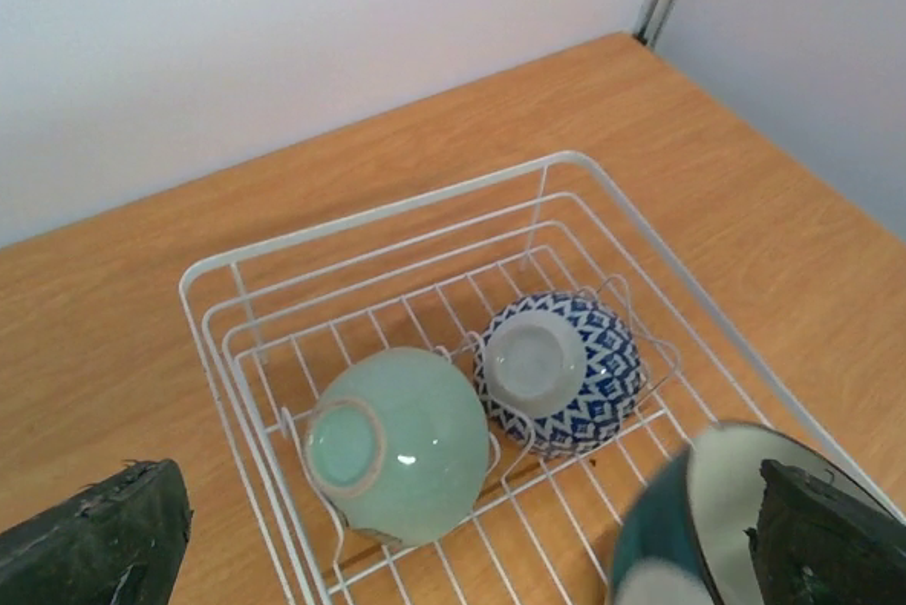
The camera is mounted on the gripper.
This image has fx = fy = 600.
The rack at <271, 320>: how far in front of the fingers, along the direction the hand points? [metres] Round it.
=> 0.34 m.
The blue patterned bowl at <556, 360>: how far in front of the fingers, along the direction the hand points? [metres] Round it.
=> 0.24 m.
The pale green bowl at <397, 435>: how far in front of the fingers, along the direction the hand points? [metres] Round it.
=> 0.18 m.
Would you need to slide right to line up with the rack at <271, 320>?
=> Nope.
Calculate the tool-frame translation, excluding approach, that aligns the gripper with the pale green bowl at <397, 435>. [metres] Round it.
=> 0.04 m to the left and 0.14 m down.
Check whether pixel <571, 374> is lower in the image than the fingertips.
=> Nope.
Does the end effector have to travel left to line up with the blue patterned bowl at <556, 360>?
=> Nope.
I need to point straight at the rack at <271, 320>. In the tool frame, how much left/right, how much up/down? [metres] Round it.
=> 0.16 m to the left and 0.16 m down.
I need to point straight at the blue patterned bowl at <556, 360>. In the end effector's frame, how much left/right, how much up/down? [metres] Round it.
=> 0.05 m to the right and 0.13 m down.
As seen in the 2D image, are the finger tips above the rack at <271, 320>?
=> Nope.
